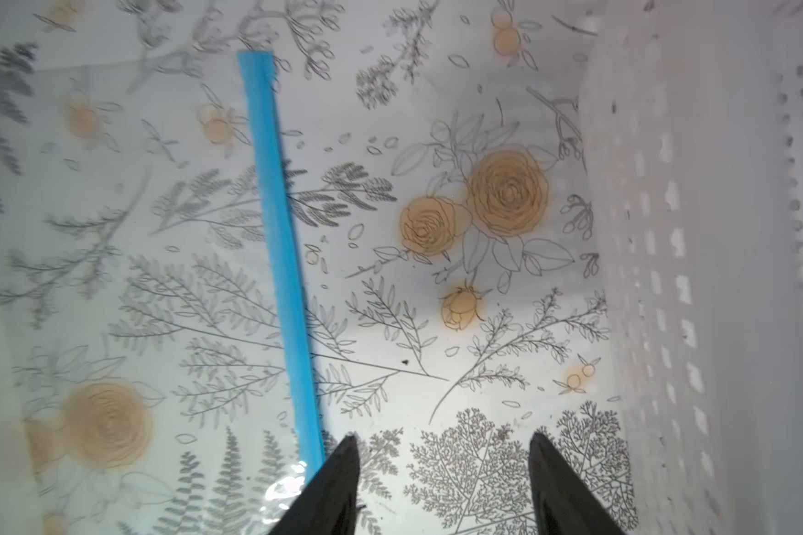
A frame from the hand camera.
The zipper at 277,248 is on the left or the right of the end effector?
Left.

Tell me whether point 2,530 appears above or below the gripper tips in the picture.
Below.

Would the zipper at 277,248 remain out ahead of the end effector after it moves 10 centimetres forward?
no

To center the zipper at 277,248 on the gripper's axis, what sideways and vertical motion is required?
Left: 7.8 centimetres; up: 3.4 centimetres.

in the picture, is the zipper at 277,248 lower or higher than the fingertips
Higher.

